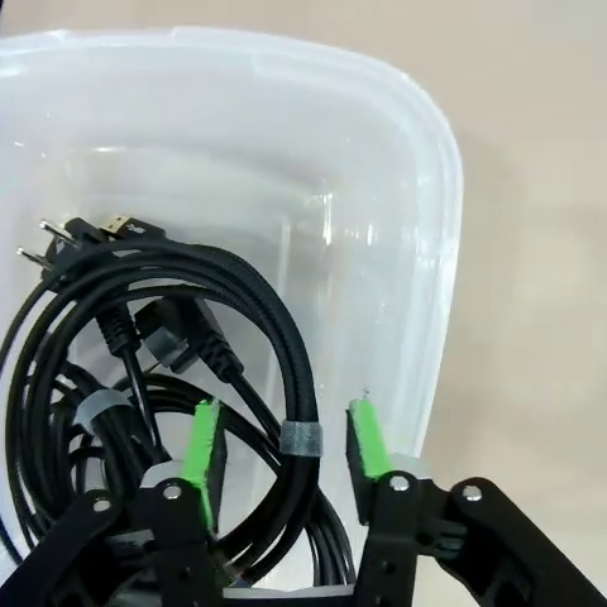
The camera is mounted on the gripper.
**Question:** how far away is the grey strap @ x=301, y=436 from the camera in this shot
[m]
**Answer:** 0.143 m

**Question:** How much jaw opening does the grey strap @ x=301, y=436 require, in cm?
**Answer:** 1.3 cm

